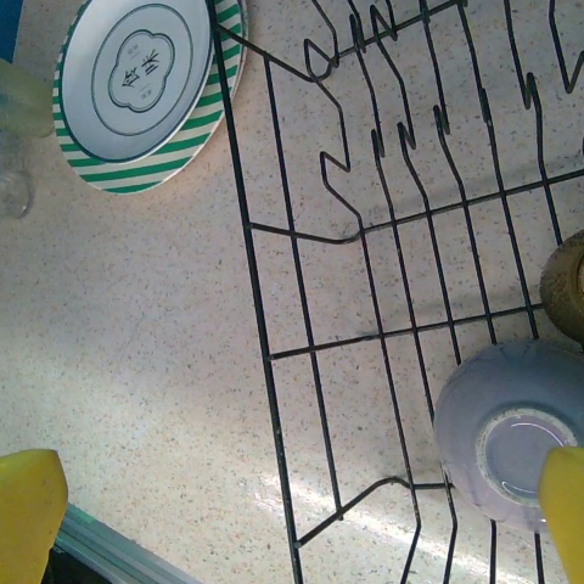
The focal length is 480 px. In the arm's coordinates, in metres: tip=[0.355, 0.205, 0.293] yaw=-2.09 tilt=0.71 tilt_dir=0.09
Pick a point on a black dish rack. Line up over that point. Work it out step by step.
Black dish rack: at (374, 27)
Going straight down, the gripper lands at: (458, 388)
Gap right in the image ~ -0.050 m
Gap up in the image ~ 0.256 m
Image right, in the arm's axes = (cos(yaw), sin(yaw)) = (cos(-2.09), sin(-2.09)) = (-0.496, -0.868)
Image up, in the arm's axes = (-sin(yaw), cos(yaw)) = (0.868, -0.496)
Move = gap right * image right + gap up * image up = -0.050 * (-0.496, -0.868) + 0.256 * (0.868, -0.496) = (0.247, -0.084) m
Goal = tip + move = (0.355, 0.205) + (0.247, -0.084) = (0.602, 0.121) m
Distance to move = sqrt(0.247**2 + (-0.084)**2) = 0.261 m
Lined up before moving (within 0.02 m)? 0.261 >= 0.02, so no
